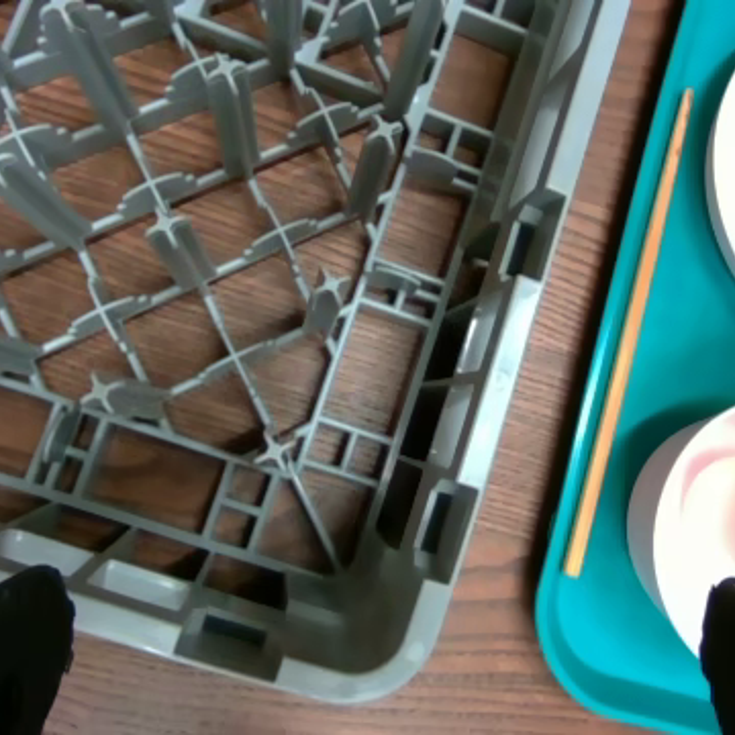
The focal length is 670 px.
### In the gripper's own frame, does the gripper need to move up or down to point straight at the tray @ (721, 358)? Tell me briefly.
Move the gripper down.

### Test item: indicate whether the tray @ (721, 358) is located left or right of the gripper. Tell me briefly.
Right, I think.

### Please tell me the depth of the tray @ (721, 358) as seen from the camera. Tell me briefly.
That's 318 mm.

